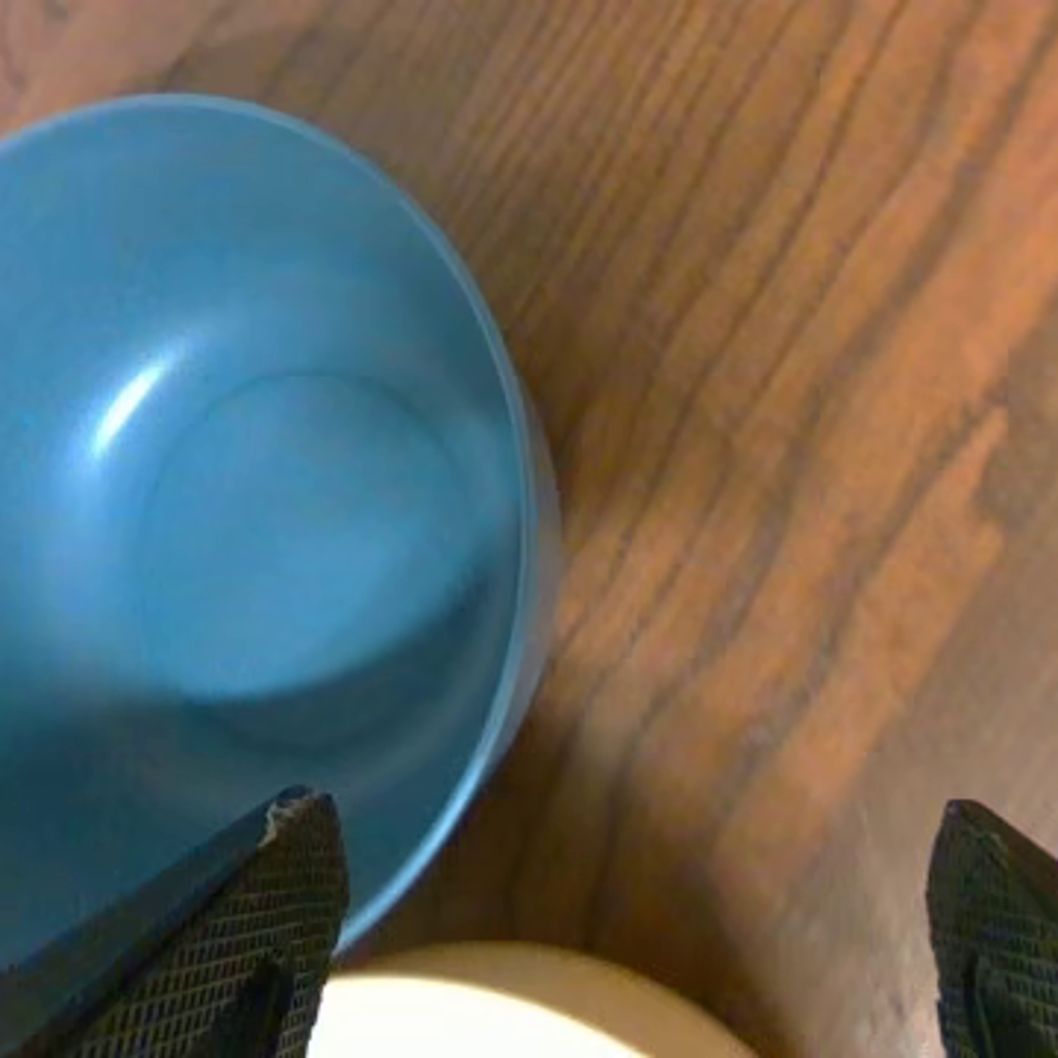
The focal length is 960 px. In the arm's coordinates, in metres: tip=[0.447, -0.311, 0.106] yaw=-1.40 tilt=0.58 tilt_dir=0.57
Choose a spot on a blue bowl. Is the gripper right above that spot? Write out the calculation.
Blue bowl: at (157, 533)
Going straight down, the gripper lands at: (756, 742)
Offset right in the picture ≈ -0.154 m
Offset up in the picture ≈ 0.047 m
Picture right, in the arm's axes = (cos(yaw), sin(yaw)) = (cos(-1.40), sin(-1.40)) = (0.170, -0.985)
Picture up, in the arm's axes = (-sin(yaw), cos(yaw)) = (0.985, 0.170)
Move = offset right × picture right + offset up × picture up = -0.154 × (0.170, -0.985) + 0.047 × (0.985, 0.170) = (0.020, 0.160) m
Target = tip + move = (0.447, -0.311) + (0.020, 0.160) = (0.467, -0.151) m
Length of the move = √(0.020² + 0.160²) = 0.161 m
Lined up (within 0.02 m)? 0.161 ≥ 0.02, so no
